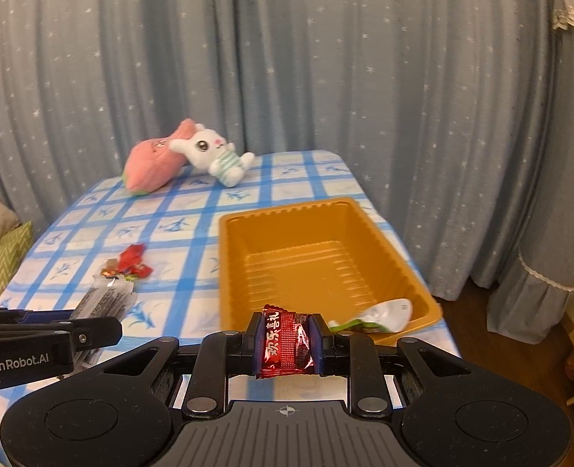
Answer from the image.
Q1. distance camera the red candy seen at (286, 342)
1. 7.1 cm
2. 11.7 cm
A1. 2.

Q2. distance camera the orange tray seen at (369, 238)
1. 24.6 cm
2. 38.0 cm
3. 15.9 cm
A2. 2.

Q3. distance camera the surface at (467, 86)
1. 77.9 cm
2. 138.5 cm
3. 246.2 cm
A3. 1.

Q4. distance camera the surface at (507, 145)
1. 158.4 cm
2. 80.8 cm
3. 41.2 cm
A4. 2.

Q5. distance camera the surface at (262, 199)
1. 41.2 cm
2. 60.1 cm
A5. 2.

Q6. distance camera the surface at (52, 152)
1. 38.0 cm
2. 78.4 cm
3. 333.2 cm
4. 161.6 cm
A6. 2.

